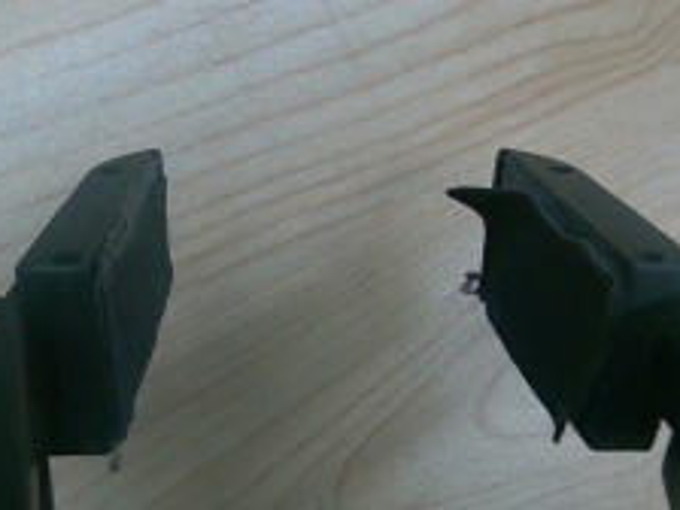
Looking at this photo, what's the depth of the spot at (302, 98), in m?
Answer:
Around 0.127 meters.
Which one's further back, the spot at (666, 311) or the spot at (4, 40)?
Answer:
The spot at (4, 40).
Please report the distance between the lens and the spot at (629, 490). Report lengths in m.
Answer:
Around 0.127 meters.
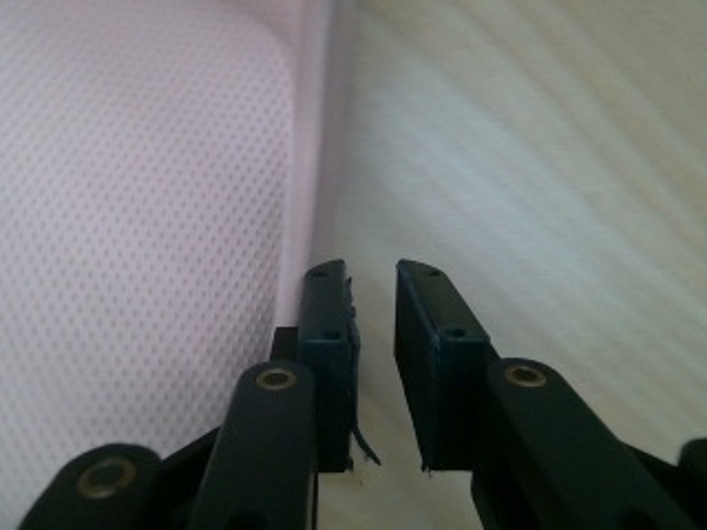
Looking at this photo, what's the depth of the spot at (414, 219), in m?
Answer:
Around 0.133 meters.
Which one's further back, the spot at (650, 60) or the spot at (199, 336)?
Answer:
The spot at (650, 60).
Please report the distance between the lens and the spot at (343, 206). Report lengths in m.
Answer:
Around 0.122 meters.
